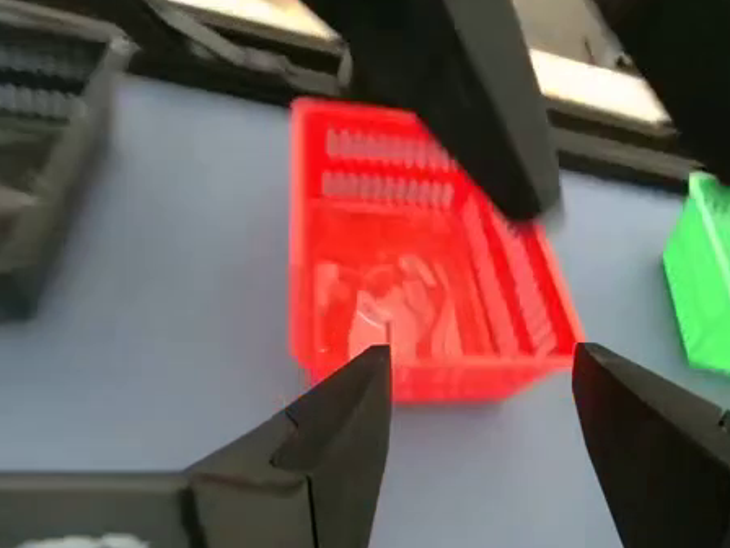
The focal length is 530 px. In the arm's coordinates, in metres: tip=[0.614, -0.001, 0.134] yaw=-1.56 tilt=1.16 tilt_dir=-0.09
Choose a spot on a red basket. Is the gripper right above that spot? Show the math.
Red basket: at (414, 304)
Spot straight below the gripper: (479, 363)
Offset right in the picture ≈ 0.008 m (measured in the arm's xy plane; from this camera angle, the point appears left of the landing spot)
Offset up in the picture ≈ 0.114 m
Picture right, in the arm's axes = (cos(yaw), sin(yaw)) = (cos(-1.56), sin(-1.56)) = (0.011, -1.000)
Picture up, in the arm's axes = (-sin(yaw), cos(yaw)) = (1.000, 0.011)
Move = offset right * picture right + offset up * picture up = 0.008 * (0.011, -1.000) + 0.114 * (1.000, 0.011) = (0.114, -0.007) m
Target = tip + move = (0.614, -0.001) + (0.114, -0.007) = (0.728, -0.008) m
Length of the move = sqrt(0.114^2 + (-0.007)^2) = 0.114 m
Lined up (within 0.02 m)? 0.114 >= 0.02, so no
